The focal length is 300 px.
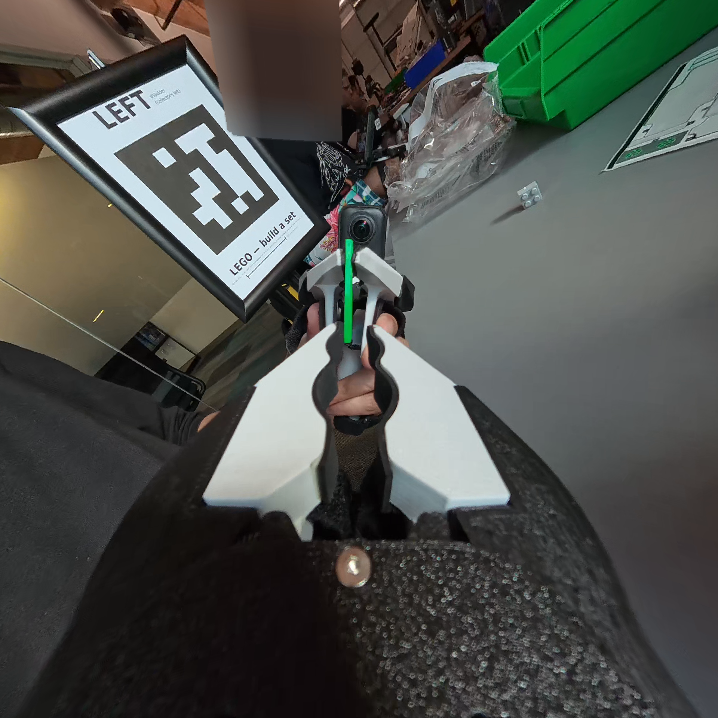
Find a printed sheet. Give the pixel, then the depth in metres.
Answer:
(668, 116), 0.242 metres

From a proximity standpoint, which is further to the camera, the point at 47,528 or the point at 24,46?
the point at 24,46

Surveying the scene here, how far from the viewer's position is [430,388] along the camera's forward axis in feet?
0.308

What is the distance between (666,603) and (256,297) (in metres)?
0.479

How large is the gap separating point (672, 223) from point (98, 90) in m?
0.574

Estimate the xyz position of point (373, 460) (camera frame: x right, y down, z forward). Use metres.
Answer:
(0.011, 0.076, 0.226)

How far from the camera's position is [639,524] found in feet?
0.367

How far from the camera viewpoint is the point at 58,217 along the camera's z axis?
1.599 m

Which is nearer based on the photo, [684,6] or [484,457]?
[484,457]

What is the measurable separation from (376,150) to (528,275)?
842mm

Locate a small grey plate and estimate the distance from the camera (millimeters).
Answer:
[529,195], 285 millimeters

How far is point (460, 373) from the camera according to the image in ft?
0.708

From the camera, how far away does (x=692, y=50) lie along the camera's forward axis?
10.96 inches

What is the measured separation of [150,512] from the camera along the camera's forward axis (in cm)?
6.1

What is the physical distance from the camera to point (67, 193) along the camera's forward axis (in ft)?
5.550

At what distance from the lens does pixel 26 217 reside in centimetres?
148.1

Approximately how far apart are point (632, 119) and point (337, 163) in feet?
2.929

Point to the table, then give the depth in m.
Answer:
[544,349], 0.184 m

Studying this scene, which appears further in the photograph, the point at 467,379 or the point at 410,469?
the point at 467,379

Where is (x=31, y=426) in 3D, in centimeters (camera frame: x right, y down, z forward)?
(-27.1, 5.6, 25.0)
